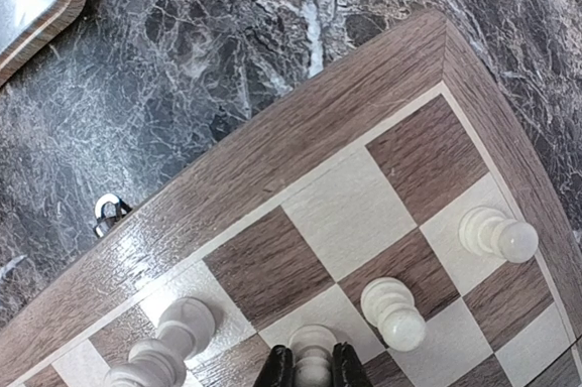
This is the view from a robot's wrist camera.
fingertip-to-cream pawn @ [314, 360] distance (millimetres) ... 9
